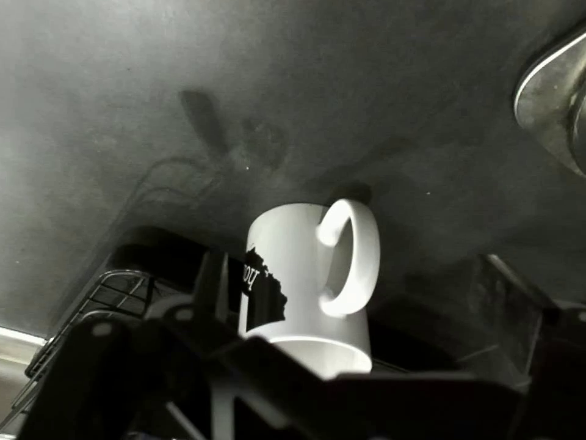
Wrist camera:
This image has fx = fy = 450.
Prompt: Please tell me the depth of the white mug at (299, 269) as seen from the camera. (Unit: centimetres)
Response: approx. 28.9cm

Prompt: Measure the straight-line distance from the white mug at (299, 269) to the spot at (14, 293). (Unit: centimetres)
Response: approx. 31.9cm

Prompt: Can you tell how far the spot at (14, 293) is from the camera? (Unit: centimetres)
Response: approx. 43.3cm

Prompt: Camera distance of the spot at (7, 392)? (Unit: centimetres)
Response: approx. 83.9cm

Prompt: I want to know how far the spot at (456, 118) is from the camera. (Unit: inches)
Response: approx. 10.8in

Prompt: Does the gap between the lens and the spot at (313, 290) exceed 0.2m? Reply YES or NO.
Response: YES

